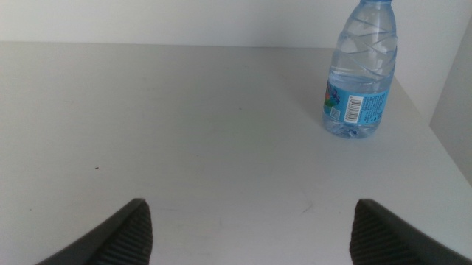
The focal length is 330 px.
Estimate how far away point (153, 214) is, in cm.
30.6
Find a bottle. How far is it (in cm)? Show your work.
Pixel: (364, 55)
Endpoints: (332, 62), (393, 73)
Apparent span = √((393 - 332)² + (73 - 62)²) = 62 px
True span ≈ 6.1 cm
Distance = focal length · true span / apparent span = 330 · 6.1 / 62 = 32.5 cm
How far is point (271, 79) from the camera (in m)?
0.530
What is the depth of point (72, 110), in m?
0.444
